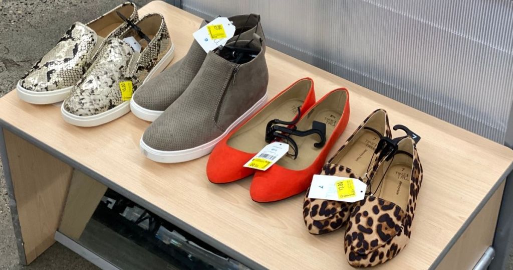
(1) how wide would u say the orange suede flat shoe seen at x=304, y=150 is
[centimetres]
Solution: 7 cm
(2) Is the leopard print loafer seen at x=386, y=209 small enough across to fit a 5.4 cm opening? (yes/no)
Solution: no
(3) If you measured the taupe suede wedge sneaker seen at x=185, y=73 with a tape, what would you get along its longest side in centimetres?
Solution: 26 cm
